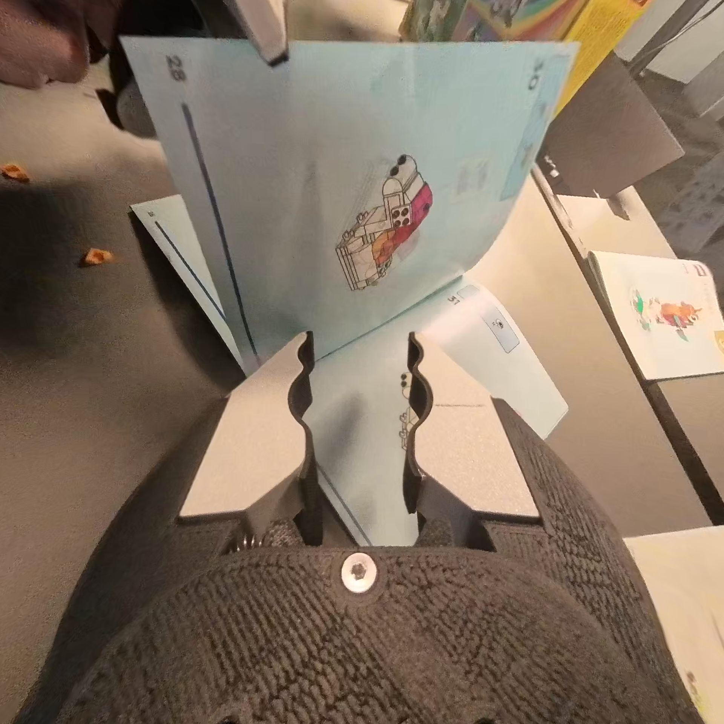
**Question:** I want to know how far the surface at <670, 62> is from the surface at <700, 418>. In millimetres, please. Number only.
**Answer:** 5057

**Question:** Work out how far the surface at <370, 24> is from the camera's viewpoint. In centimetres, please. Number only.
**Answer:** 30.9

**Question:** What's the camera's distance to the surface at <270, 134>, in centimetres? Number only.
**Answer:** 8.4

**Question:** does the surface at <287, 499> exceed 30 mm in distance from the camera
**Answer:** Yes

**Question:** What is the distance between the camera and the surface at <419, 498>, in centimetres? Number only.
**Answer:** 7.3

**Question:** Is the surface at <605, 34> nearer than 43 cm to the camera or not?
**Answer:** Yes

